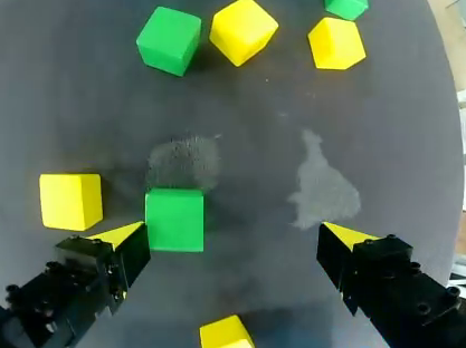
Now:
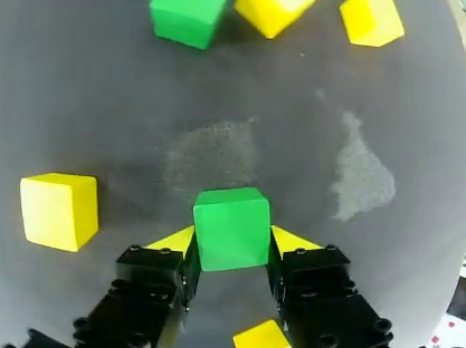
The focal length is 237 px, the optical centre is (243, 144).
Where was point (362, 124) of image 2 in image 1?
[322, 141]
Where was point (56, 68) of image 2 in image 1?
[63, 86]
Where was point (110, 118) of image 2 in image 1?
[104, 131]
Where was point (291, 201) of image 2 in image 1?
[251, 207]
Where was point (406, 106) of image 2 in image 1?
[372, 124]
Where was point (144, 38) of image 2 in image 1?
[134, 66]
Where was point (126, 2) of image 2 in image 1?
[121, 34]
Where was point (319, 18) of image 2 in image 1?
[285, 46]
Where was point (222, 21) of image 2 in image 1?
[197, 51]
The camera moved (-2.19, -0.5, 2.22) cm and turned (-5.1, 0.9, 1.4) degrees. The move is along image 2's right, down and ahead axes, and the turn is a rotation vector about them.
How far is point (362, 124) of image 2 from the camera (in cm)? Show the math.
Match in image 1: (322, 141)
Lens distortion: too large to triangulate
Estimated depth: about 13.3 cm
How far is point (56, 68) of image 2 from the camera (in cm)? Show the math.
Match in image 1: (63, 86)
Lens distortion: too large to triangulate
Estimated depth: about 9.8 cm
